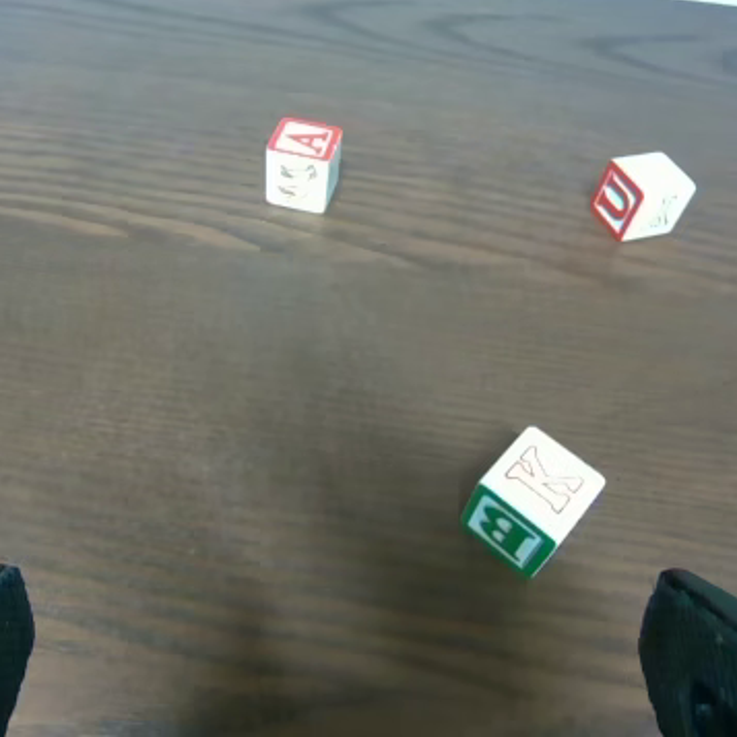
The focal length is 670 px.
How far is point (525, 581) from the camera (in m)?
0.219
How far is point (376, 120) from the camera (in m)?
0.382
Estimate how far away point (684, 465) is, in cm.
25.3
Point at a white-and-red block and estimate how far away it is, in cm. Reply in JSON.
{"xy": [645, 190], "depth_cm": 31.0}
